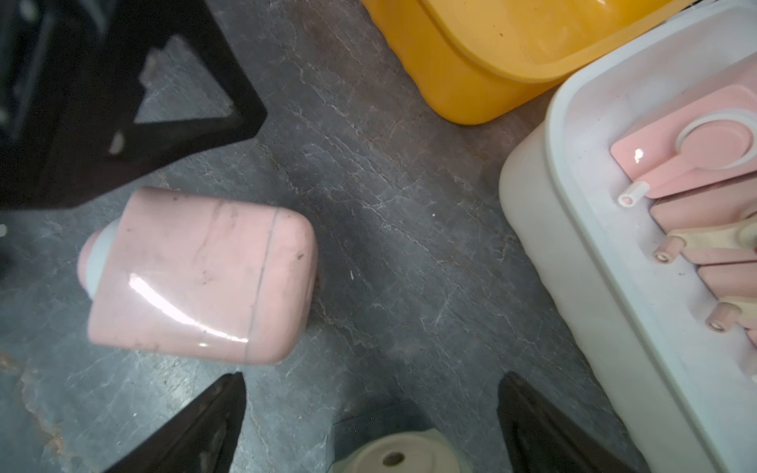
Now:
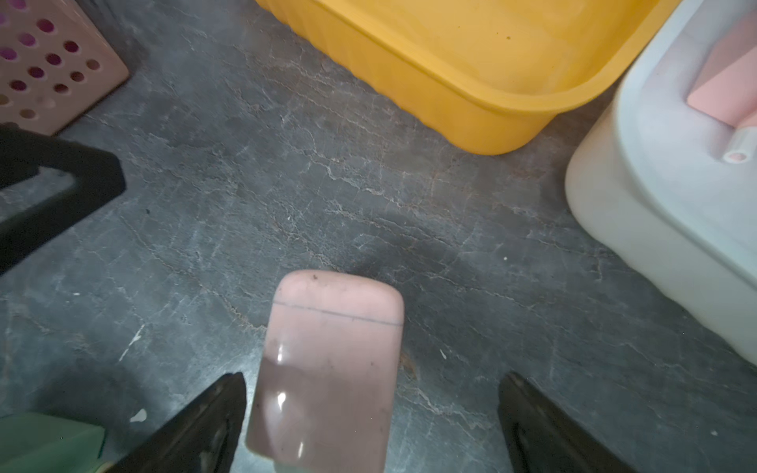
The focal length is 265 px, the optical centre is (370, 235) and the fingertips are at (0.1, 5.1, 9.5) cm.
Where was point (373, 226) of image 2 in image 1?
[326, 141]
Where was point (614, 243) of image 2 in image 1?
[521, 228]
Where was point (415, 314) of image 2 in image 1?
[338, 232]
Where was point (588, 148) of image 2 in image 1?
[525, 145]
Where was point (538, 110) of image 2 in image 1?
[497, 69]
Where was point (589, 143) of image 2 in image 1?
[526, 142]
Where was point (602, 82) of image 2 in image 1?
[553, 71]
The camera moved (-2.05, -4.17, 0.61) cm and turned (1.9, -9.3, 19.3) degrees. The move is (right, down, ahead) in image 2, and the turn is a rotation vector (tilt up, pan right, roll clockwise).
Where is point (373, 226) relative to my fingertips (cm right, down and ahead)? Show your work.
In image 1: (326, 141)
Lens distortion: small, but non-square pixels can throw off triangulation
Depth by eye ≈ 18.9 cm
Right of the camera = (x - centre x) · depth / focal length = (373 - 370) · 18.9 / 265 = 0.2 cm
Down from the camera = (y - centre y) · depth / focal length = (226 - 235) · 18.9 / 265 = -0.6 cm
From the fingertips = (right, down, depth) - fingertips = (0.2, -0.6, 18.9) - (0.1, 5.1, 9.5) = (0.1, -5.7, 9.4) cm
Between the fingers? no
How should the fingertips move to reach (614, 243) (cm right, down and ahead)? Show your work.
In image 1: (521, 228)
Lens distortion: small
Without the rotation = (521, 228) rotated by (-1.9, 9.3, -19.3) degrees = (572, 174)
Disparity in y = 174 - 243 = -69 px
Pixels from centre = 174 - 235 = -61 px
Depth = (focal length · move down - pixels from centre · move ahead) / disparity = (265 · (-4.17) - (-61) · 0.61) / (-69) = (-1105.05 - (-37.21)) / (-69) = -1067.84 / (-69) = 15.5 cm
Right of the camera = (x - centre x) · depth / focal length = (614 - 370) · 15.5 / 265 = 14.3 cm
Down from the camera = (y - centre y) · depth / focal length = (243 - 235) · 15.5 / 265 = 0.5 cm
From the fingertips = (right, down, depth) - fingertips = (14.3, 0.5, 15.5) - (0.1, 5.1, 9.5) = (14.2, -4.6, 6.0) cm
Between the fingers? no
